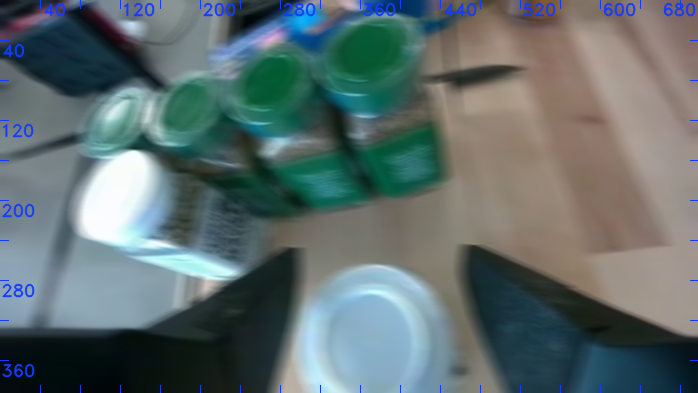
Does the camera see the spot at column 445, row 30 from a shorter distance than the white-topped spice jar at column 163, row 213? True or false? False
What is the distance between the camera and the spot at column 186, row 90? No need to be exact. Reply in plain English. The spot at column 186, row 90 appears at a camera distance of 17 centimeters.
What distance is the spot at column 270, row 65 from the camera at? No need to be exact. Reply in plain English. The spot at column 270, row 65 sits 16 centimeters from the camera.
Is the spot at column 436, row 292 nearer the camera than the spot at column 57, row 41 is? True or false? True
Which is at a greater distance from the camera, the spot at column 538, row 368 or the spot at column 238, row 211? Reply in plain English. When the spot at column 538, row 368 and the spot at column 238, row 211 are compared by camera distance, the farther is the spot at column 238, row 211.
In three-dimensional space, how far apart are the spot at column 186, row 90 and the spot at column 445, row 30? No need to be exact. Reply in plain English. A straight line from the spot at column 186, row 90 to the spot at column 445, row 30 would be 26 centimeters long.
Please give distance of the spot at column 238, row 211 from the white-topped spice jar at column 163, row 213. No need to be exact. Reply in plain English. In the real scene, the spot at column 238, row 211 and the white-topped spice jar at column 163, row 213 are separated by 6 centimeters, point to point.
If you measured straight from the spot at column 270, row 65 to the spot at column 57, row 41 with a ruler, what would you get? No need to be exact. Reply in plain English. The real-world distance between the spot at column 270, row 65 and the spot at column 57, row 41 is approximately 231 centimeters.
